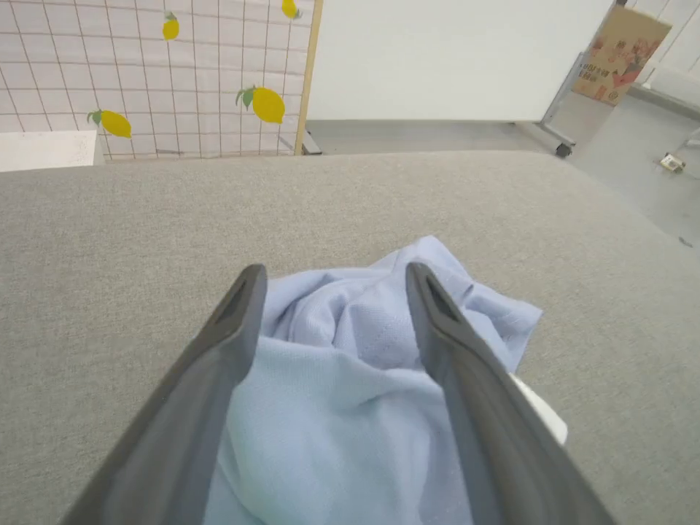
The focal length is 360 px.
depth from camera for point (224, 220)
28.7 centimetres.
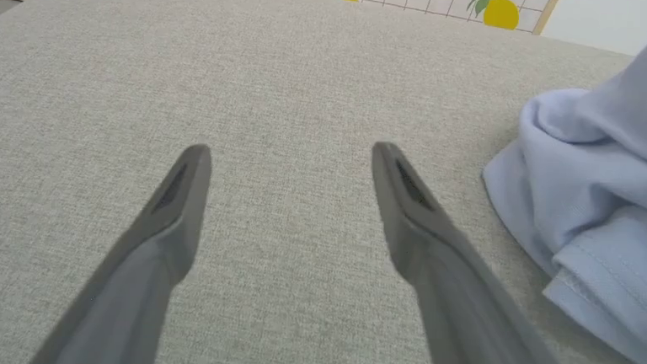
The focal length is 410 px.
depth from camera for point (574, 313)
18.5 centimetres.
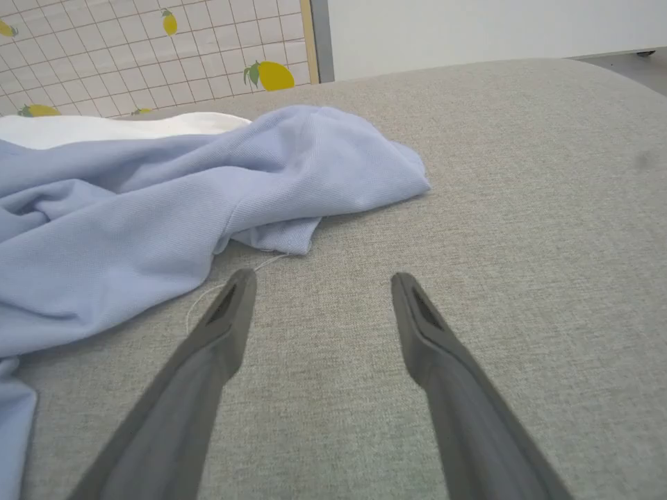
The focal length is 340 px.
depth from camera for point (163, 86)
79.7 centimetres.
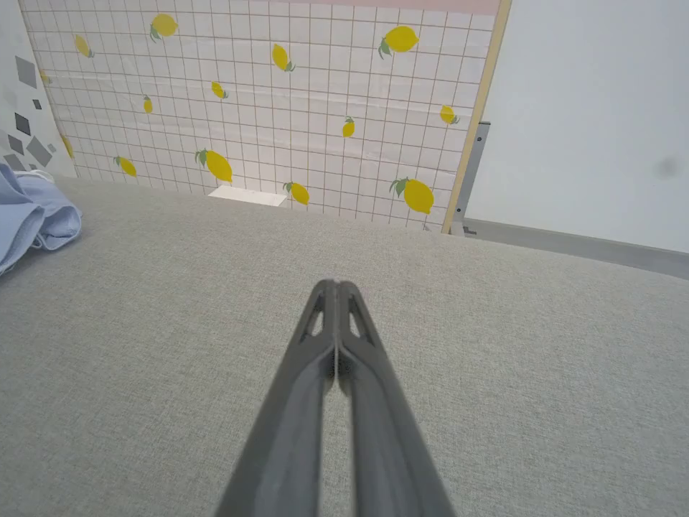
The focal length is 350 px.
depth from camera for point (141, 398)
23.2 centimetres.
